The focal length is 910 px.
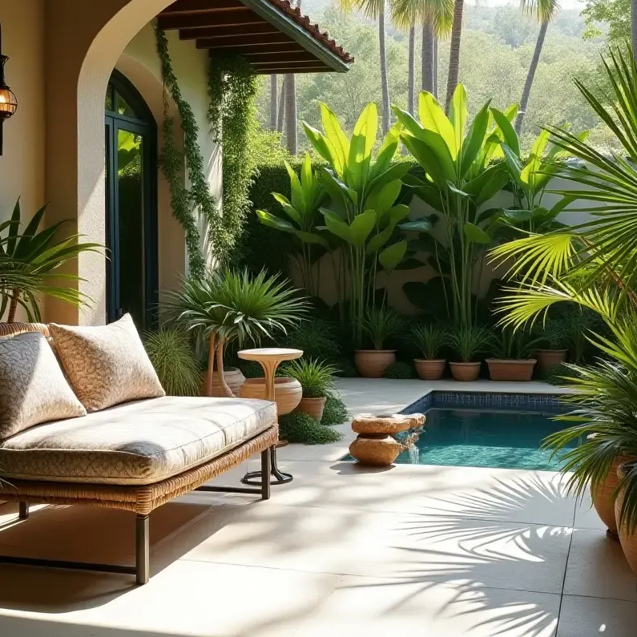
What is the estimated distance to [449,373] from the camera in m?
10.7

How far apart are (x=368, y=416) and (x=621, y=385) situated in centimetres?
249

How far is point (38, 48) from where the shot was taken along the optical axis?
5.46 metres

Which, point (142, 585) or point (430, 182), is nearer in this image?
point (142, 585)

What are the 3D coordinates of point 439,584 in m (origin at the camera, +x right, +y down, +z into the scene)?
(0.50, 1.09, 3.80)

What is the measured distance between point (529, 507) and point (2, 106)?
11.7 feet

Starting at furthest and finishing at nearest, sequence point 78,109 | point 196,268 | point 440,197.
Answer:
point 440,197
point 196,268
point 78,109

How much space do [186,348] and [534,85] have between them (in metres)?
29.8

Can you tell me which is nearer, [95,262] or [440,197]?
[95,262]

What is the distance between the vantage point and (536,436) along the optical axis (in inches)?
311

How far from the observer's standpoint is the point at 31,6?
211 inches

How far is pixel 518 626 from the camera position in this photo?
3.34 metres

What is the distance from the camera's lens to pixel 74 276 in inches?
208

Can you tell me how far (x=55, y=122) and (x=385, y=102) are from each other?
24.3 meters

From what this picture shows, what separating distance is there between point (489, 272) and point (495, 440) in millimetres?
3850

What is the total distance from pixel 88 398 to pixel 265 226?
6.86 metres

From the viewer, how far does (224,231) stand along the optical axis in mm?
9557

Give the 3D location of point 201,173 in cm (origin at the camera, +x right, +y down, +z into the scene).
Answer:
(-115, -143, 892)

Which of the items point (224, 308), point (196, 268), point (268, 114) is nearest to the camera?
point (224, 308)

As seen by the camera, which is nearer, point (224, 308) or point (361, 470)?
point (361, 470)

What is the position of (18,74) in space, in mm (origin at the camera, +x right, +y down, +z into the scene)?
(-1752, -1424, 5253)

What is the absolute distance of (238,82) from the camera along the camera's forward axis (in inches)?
371

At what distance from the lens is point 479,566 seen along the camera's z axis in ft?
13.2
